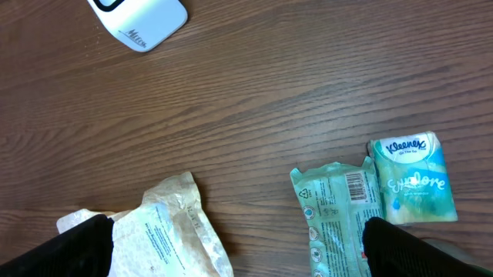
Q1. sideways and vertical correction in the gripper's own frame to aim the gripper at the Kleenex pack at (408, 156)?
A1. You'd move 13.8 centimeters right and 3.1 centimeters down.

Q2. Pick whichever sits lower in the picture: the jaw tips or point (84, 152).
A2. The jaw tips are lower in the picture.

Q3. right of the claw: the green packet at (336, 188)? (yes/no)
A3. Yes.

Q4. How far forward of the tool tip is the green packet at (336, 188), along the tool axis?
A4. 12.0 centimeters more.

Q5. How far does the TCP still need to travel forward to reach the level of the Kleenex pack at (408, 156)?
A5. The Kleenex pack at (408, 156) is 11.3 centimeters ahead.

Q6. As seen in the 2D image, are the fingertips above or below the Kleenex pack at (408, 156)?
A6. The fingertips appear below the Kleenex pack at (408, 156) in the 2D image.

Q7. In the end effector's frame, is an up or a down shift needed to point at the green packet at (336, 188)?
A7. Go down.

